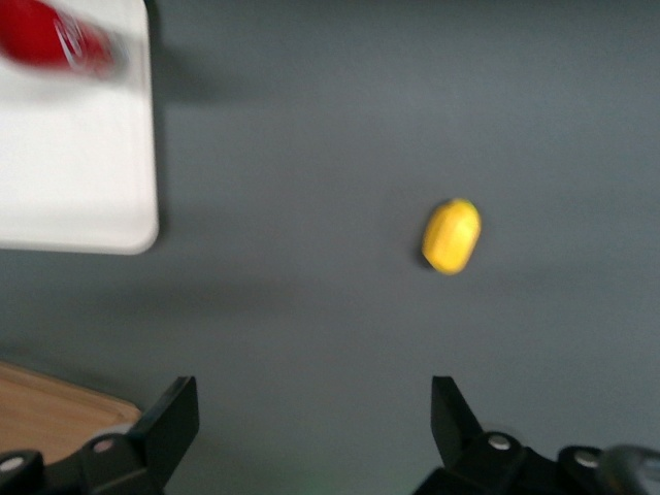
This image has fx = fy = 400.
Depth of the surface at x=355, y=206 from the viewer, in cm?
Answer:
About 44.1 cm
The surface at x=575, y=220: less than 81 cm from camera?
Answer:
Yes
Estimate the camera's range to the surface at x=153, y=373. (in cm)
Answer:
About 47.9 cm
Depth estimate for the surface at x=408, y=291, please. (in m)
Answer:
About 0.481 m
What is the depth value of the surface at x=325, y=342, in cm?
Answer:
About 49.1 cm
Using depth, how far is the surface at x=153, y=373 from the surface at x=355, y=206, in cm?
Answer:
About 31.6 cm
